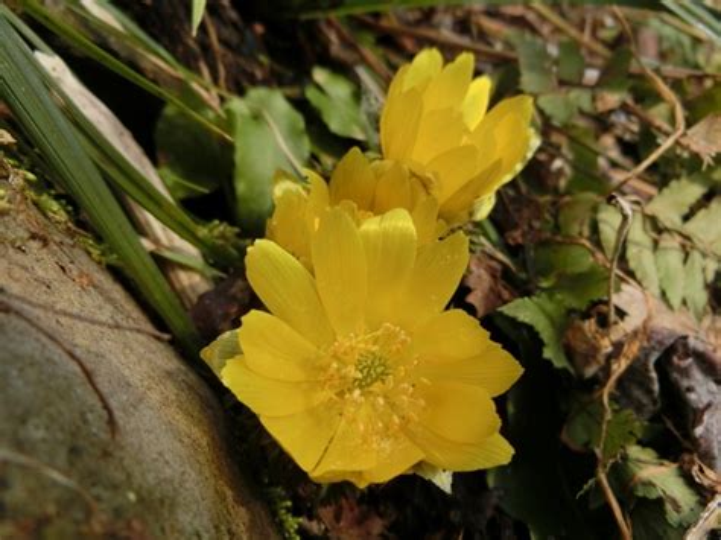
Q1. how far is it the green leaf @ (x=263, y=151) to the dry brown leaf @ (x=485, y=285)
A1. approx 4.2 centimeters

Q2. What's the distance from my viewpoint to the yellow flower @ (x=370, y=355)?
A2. Close to 19.1 centimeters.

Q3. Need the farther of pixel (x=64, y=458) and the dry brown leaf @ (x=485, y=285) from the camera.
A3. That's the dry brown leaf @ (x=485, y=285).

